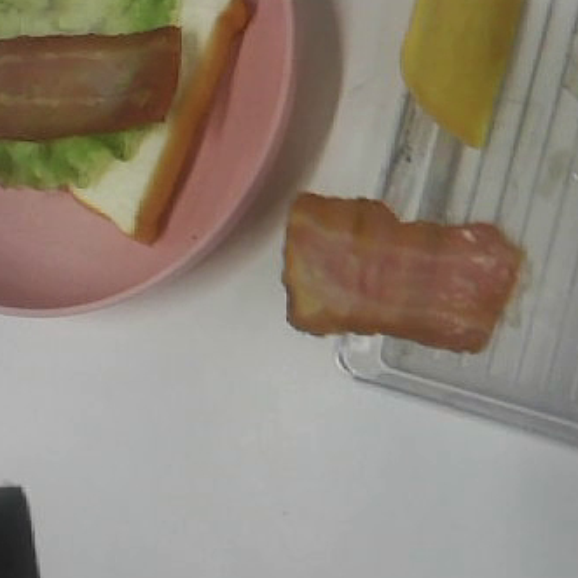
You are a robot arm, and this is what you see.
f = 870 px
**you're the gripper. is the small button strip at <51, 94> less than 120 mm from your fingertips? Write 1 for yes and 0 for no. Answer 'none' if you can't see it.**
none

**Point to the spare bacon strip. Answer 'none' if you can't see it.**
<399, 275>

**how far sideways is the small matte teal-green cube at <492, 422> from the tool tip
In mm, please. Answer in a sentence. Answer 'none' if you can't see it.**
none

